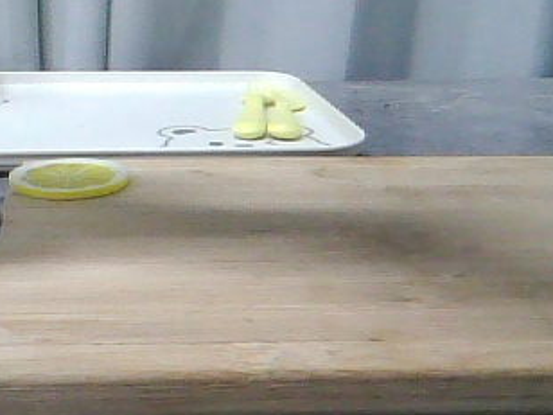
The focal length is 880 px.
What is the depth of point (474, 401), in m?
0.26
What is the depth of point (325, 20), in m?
0.80
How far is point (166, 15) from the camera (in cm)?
80.3
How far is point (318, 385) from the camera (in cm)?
25.5
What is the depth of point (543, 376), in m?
0.26
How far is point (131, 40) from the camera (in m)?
0.79
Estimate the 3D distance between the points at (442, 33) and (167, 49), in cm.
26.7
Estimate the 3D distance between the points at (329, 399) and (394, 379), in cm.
1.9
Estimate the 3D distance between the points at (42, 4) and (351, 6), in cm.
27.5
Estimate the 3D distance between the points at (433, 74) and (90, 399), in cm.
71.7
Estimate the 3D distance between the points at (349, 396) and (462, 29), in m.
0.69
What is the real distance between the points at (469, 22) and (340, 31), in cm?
13.5
